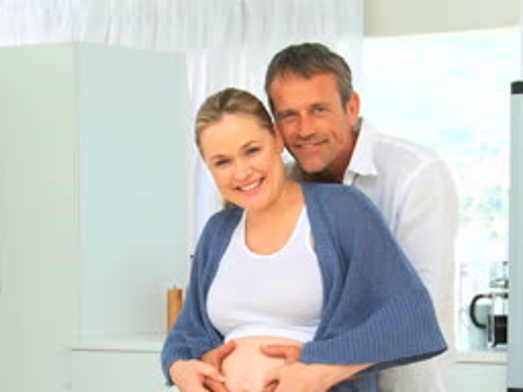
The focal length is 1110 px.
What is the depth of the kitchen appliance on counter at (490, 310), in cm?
378.1
